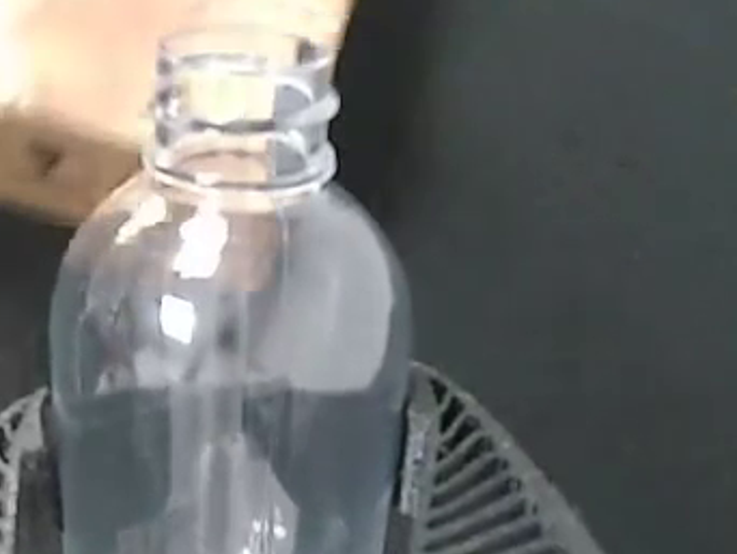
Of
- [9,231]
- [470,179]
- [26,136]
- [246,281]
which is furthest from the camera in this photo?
[470,179]

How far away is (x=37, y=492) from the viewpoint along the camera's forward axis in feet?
0.371

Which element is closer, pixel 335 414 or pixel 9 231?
pixel 335 414

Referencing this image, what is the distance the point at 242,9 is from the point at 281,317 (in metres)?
0.203

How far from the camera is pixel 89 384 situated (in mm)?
115

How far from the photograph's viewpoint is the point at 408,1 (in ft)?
1.014

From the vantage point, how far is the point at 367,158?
280mm

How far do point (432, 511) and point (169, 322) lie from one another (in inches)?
1.40

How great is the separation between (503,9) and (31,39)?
0.144m

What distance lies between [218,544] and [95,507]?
0.053 ft

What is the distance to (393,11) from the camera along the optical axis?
0.306m

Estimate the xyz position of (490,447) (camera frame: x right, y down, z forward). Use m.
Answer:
(0.014, 0.019, 0.115)

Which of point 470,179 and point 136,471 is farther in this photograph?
point 470,179

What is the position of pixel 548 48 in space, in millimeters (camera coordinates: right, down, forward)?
(54, -69, 309)

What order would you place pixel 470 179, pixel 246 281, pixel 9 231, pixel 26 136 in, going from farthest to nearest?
pixel 470 179, pixel 9 231, pixel 26 136, pixel 246 281

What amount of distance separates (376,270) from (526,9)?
0.217 m

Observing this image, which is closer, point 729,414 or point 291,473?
point 291,473

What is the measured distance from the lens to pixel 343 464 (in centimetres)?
12.0

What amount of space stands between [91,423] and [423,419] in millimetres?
41

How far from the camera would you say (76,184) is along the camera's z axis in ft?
0.773

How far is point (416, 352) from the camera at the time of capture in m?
0.256

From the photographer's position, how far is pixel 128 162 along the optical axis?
0.221 metres

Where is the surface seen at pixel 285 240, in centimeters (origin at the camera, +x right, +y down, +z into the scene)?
(-0.9, -0.4, 11.2)
